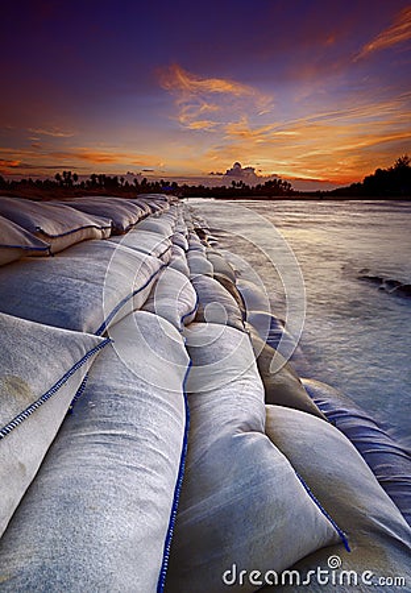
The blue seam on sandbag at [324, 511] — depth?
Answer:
117.7 cm
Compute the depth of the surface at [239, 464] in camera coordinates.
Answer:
121.8 cm
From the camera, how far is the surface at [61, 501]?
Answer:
103.0 cm
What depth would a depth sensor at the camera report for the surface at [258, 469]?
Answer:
118.0 cm
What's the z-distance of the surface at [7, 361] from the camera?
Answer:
112.2 cm
